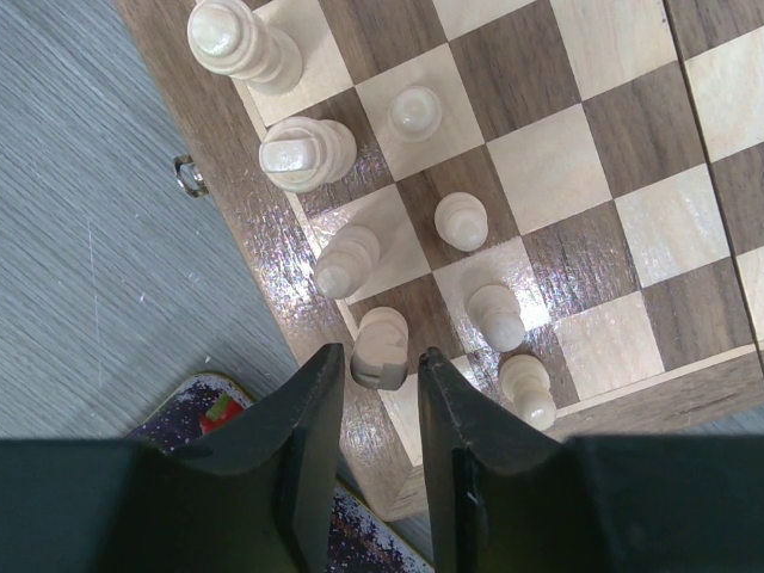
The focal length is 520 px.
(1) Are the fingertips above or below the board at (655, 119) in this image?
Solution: In the image, the fingertips are below the board at (655, 119).
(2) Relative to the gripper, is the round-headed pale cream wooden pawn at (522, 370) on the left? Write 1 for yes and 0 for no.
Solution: 0
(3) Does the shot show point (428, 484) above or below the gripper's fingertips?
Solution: In the shot, point (428, 484) is below the gripper's fingertips.
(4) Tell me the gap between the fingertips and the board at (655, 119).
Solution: The board at (655, 119) is 4.2 in away.
